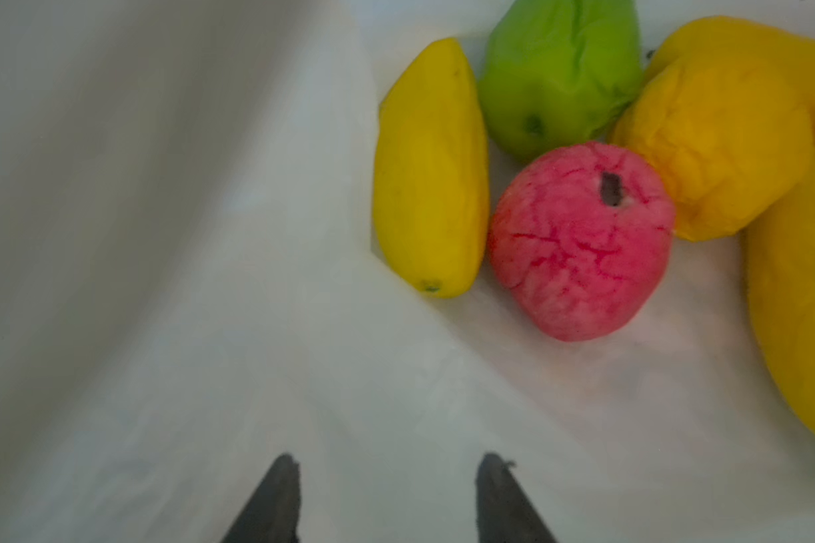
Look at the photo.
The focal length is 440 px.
Prompt: If you rotated this photo by 180 degrees, would the green fruit at (x=562, y=57) be the lower of the two, compared with the long yellow fruit at (x=433, y=140)?
Response: yes

Prompt: If this photo were mirrored horizontally, which would appear on the left, the green fruit at (x=562, y=57) or the long yellow fruit at (x=433, y=140)?
Response: the green fruit

Prompt: If the green fruit at (x=562, y=57) were shoved straight toward the long yellow fruit at (x=433, y=140), which way would it slide in the camera's view, right or left?
Response: left

